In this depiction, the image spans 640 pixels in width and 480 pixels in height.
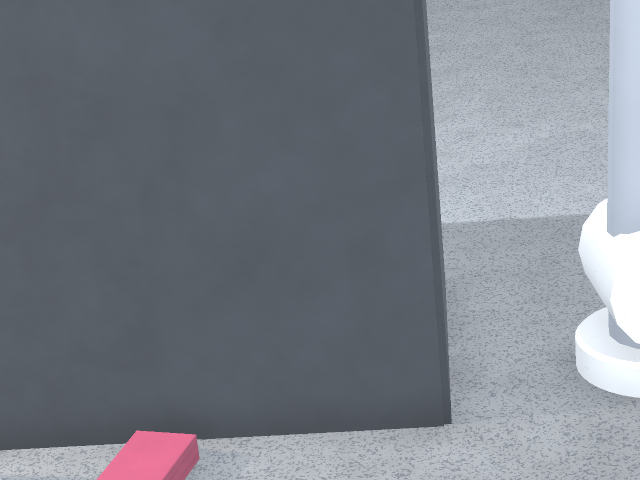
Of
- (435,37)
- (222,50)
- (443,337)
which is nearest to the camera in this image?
(222,50)

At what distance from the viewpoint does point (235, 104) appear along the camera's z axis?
1.189m

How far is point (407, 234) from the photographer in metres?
1.221

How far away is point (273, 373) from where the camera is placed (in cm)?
127.3

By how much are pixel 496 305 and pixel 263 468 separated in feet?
1.174

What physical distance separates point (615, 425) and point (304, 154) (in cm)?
34.1

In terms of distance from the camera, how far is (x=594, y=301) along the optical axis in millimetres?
1487

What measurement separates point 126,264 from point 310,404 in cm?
19.4

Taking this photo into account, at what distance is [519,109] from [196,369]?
3.112ft

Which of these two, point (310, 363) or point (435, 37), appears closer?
point (310, 363)

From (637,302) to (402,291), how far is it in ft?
0.644

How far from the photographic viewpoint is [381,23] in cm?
115.9

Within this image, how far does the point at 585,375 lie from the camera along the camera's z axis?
4.353 feet

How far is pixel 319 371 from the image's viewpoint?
1270mm

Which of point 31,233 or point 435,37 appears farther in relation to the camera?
point 435,37

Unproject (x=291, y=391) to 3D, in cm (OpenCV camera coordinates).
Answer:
(-2.4, 12.6, 127.8)

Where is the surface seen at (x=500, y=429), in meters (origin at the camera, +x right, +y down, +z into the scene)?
(0.149, 0.157, 1.268)

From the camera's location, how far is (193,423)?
129.5cm

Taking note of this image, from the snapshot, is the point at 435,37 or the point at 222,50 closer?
the point at 222,50

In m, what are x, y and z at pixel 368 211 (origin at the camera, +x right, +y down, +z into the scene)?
(0.038, -0.023, 1.215)

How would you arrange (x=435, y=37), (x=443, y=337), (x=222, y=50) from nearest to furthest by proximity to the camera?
(x=222, y=50) → (x=443, y=337) → (x=435, y=37)

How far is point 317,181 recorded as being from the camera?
47.58 inches

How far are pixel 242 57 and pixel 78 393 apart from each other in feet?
1.072
